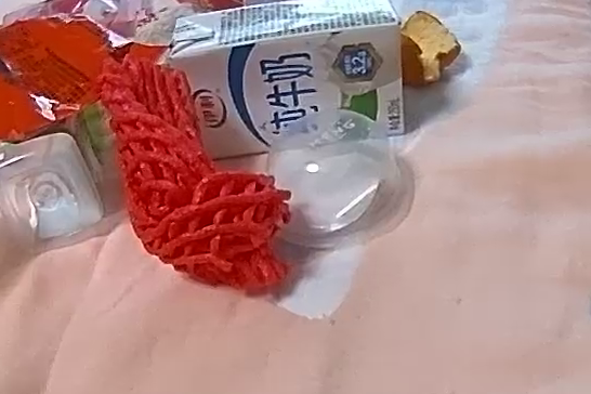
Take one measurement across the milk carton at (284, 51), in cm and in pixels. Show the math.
Real size ≈ 6.6 cm
Endpoints: (278, 2), (296, 136)
Size in pixels = √((296 - 278)² + (136 - 2)²) = 135 px
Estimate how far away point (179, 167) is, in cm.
23.9
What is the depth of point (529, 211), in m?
0.283
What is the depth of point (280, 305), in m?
0.257
